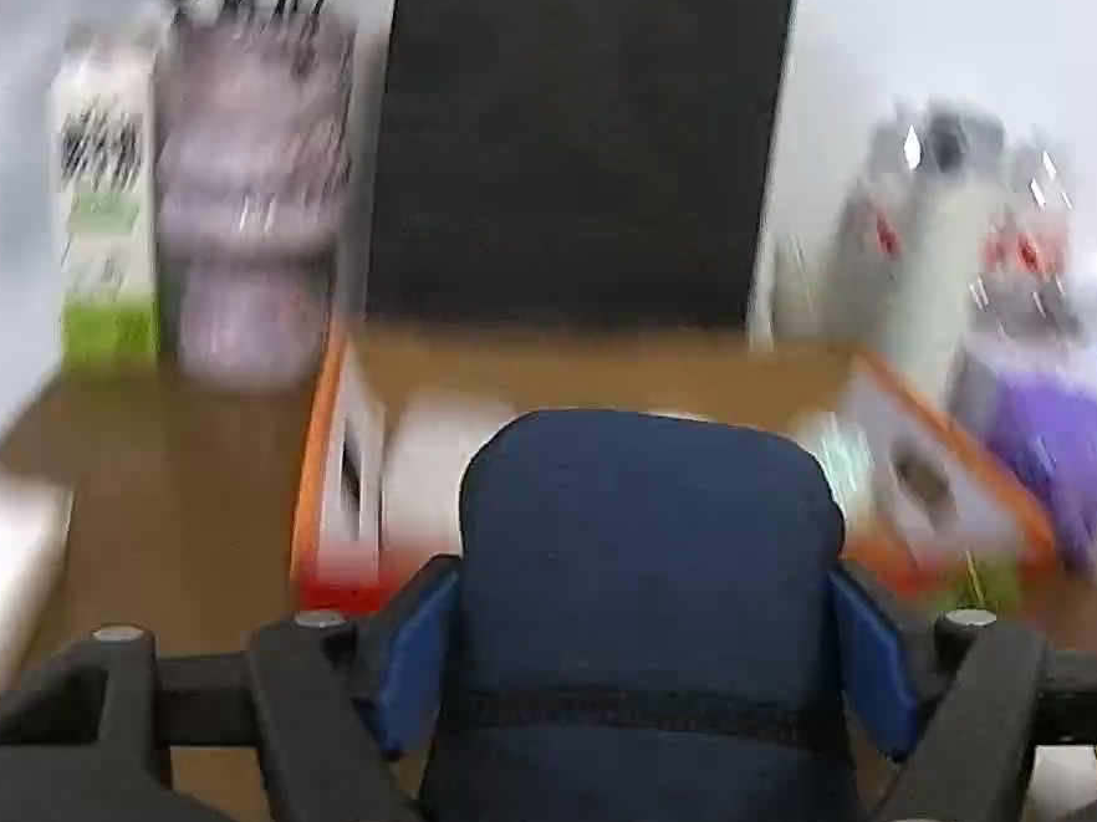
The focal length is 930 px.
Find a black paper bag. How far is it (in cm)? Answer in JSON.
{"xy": [583, 123], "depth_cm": 56.3}
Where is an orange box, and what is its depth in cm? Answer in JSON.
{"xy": [324, 496], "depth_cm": 38.3}
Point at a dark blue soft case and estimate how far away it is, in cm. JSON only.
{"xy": [644, 588], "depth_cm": 12.2}
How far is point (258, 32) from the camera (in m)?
0.488
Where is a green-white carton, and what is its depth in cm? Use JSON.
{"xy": [102, 215], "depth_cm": 53.5}
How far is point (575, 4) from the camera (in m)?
0.535
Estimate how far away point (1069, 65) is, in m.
0.706
